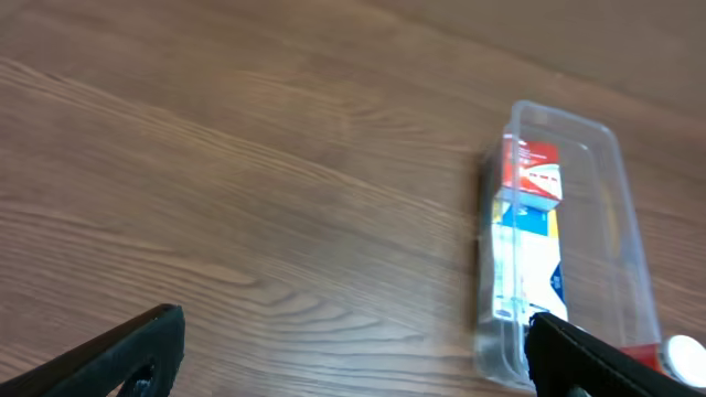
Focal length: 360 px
You're trying to reach the red box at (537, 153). Move left or right?
(A) left
(B) right
Answer: B
what sideways move puts the gripper in line with the white cap?
(A) right: 10 in
(B) left: 10 in
Answer: A
Tell me how far into the scene the white cap sits, measured from the camera.
(A) 47 in
(B) 10 in
(C) 22 in
Answer: B
How much higher or lower than the tool line is the white cap, as seen by the wrist camera?
(A) down: 6 in
(B) up: 6 in
Answer: A
